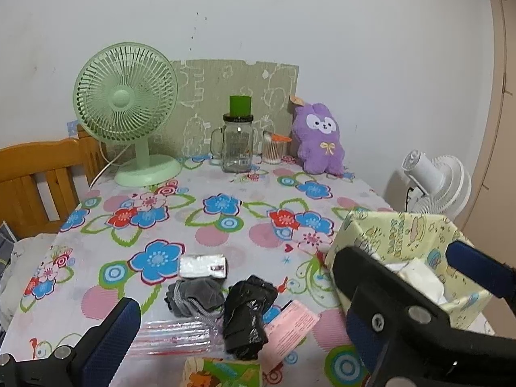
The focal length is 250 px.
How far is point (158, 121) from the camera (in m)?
0.449
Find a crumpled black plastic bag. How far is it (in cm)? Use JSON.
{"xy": [247, 315], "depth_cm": 22.9}
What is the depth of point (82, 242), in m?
0.358
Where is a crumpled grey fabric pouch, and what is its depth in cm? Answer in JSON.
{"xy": [195, 298], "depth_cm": 24.4}
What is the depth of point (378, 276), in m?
0.072
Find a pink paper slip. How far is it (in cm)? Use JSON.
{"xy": [292, 327], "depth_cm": 24.9}
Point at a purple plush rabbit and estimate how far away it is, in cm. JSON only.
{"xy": [320, 141], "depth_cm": 59.5}
